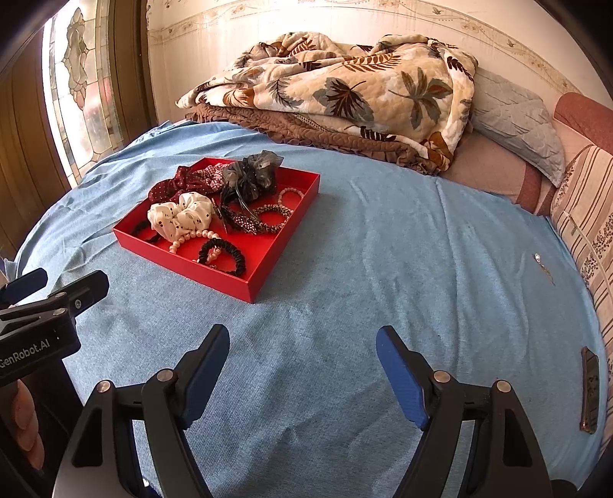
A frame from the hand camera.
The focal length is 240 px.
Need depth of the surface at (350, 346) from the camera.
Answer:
20.4 cm.
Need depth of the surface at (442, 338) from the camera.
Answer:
20.8 cm.
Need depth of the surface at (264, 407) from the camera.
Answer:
16.0 cm.
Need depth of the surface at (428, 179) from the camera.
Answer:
45.8 cm.
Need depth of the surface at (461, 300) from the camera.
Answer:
24.2 cm.
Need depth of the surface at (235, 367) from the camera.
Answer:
18.3 cm.
